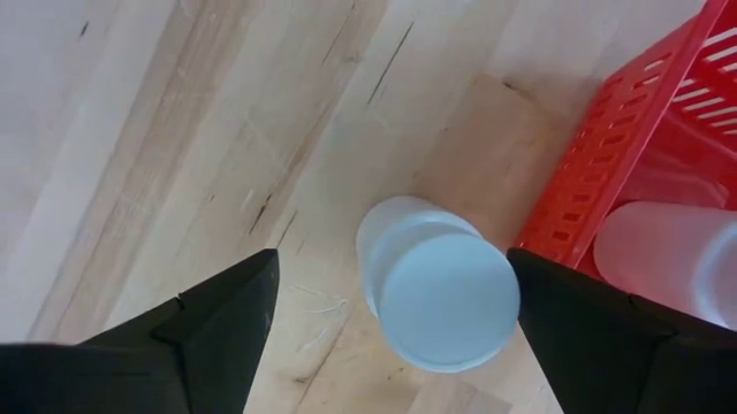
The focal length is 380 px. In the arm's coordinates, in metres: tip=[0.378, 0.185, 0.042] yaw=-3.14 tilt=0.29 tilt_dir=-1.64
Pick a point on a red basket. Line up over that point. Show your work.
Red basket: pixel (628, 165)
Where the gripper would land: (402, 270)
Error right in the image ≈ 0.063 m
Error up in the image ≈ 0.031 m
Image right, in the arm's axes = (cos(yaw), sin(yaw)) = (cos(-3.14), sin(-3.14)) = (-1.000, -0.002)
Image up, in the arm's axes = (-sin(yaw), cos(yaw)) = (0.002, -1.000)
Move = error right * image right + error up * image up = 0.063 * (-1.000, -0.002) + 0.031 * (0.002, -1.000) = (-0.063, -0.031) m
Goal = tip + move = (0.378, 0.185) + (-0.063, -0.031) = (0.315, 0.154) m
Distance to move = sqrt((-0.063)^2 + (-0.031)^2) = 0.070 m
Already lined up (within 0.02 m)? 0.070 >= 0.02, so no
